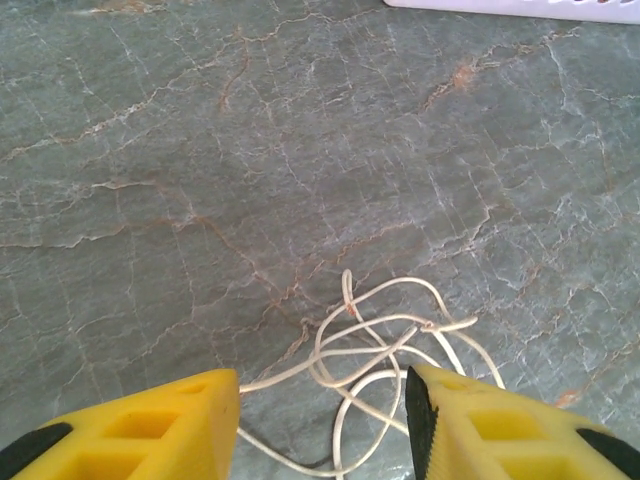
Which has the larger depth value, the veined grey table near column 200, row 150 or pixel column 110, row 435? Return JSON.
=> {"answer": "veined grey table near column 200, row 150"}
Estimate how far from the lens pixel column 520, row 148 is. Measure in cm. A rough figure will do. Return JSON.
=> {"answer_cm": 20}
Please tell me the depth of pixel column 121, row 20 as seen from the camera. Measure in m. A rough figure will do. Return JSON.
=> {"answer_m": 0.17}
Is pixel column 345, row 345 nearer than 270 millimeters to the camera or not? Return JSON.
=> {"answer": true}
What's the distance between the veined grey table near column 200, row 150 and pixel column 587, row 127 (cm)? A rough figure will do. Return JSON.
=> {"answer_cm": 21}
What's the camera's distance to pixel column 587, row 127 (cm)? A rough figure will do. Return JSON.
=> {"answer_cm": 22}
